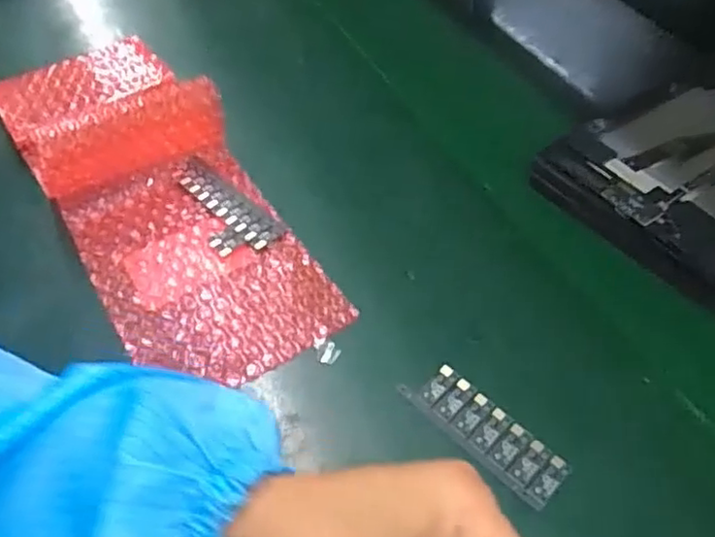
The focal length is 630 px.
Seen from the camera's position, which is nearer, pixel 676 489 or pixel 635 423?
pixel 676 489

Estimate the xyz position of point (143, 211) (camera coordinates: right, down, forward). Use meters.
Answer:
(-0.142, -0.039, 0.428)

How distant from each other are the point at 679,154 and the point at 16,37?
64.0 centimetres

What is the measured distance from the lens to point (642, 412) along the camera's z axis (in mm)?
349

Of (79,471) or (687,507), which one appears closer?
(79,471)

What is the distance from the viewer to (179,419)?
229 millimetres

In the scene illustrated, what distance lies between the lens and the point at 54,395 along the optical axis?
236 mm

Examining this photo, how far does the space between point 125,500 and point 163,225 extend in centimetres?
24.2

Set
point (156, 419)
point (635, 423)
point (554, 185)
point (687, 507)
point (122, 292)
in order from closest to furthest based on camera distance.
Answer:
point (156, 419) → point (687, 507) → point (635, 423) → point (122, 292) → point (554, 185)

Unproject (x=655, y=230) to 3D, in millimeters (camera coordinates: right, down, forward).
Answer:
(188, -24, 387)

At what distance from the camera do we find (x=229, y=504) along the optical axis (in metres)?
0.21

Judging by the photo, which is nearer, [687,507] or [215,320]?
[687,507]

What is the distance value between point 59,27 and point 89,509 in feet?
1.87

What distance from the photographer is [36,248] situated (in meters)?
0.42

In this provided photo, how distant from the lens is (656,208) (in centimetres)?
39.9

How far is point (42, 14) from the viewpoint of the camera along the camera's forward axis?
0.65 m

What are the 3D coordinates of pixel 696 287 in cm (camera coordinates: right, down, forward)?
(21.2, 1.2, 38.5)

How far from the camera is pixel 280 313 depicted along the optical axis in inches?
14.79

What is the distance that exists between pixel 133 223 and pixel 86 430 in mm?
213

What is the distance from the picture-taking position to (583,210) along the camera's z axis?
1.349ft

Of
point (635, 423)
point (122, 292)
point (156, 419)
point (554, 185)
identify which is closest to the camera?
point (156, 419)

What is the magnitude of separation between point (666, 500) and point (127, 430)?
0.830 ft
